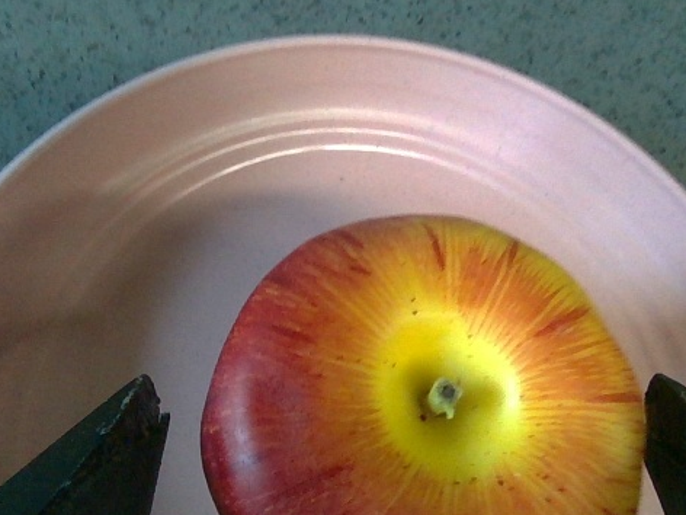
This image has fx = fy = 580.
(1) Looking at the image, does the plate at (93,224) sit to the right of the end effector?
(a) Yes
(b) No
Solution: b
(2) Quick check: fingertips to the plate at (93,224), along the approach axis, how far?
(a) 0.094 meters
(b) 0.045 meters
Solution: b
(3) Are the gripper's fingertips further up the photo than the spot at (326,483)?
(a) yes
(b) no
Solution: a
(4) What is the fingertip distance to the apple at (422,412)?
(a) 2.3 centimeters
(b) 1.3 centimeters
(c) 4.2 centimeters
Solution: a
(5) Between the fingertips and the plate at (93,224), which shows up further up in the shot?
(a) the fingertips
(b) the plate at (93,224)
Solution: b
